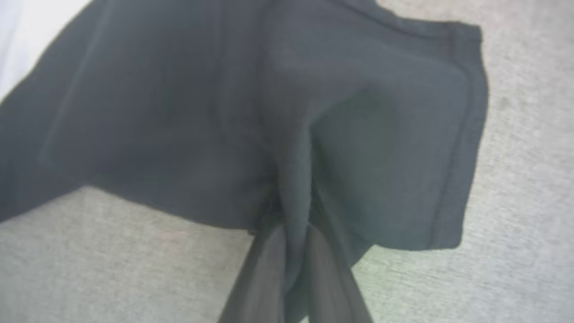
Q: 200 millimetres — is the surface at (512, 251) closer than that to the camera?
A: yes
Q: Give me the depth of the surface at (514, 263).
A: 114 millimetres
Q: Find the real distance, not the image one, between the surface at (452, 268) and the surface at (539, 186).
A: 65 millimetres
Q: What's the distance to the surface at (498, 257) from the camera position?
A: 113 millimetres
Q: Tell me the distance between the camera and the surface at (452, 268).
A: 111 millimetres
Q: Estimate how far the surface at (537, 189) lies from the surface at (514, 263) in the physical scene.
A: 42 millimetres
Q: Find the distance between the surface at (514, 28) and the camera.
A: 110 millimetres
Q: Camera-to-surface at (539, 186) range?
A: 113 millimetres
